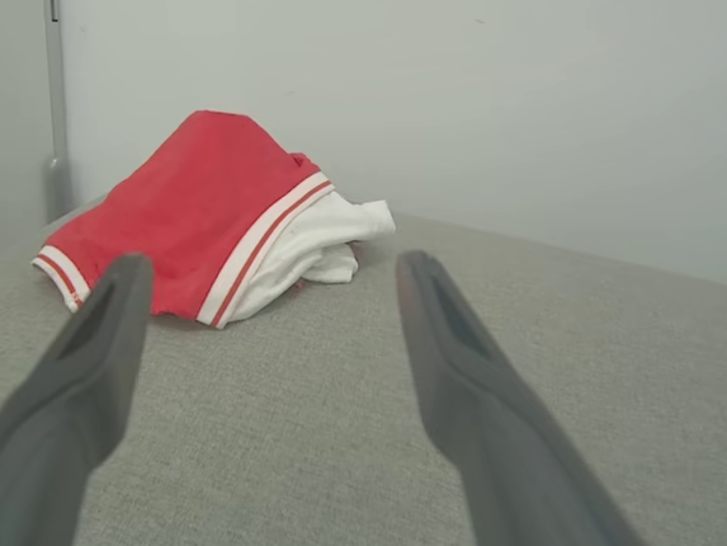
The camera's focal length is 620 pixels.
Prompt: Figure out whether pixel column 366, row 387 or pixel column 652, row 293 is nearer the camera.
Response: Pixel column 366, row 387, by the look of it.

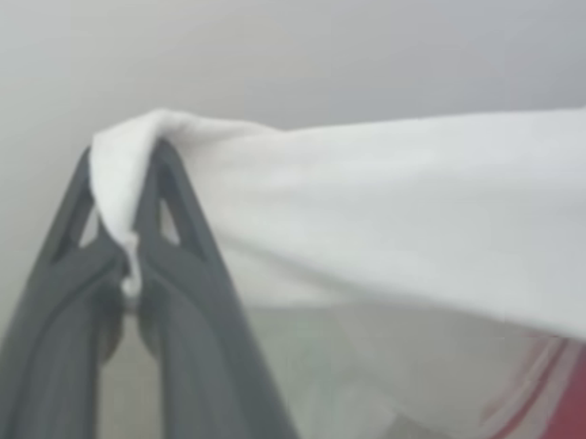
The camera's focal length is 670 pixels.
Prompt: Figure out whether pixel column 510, row 72 or pixel column 300, row 61 is nearer the camera.
Response: Pixel column 300, row 61, by the look of it.

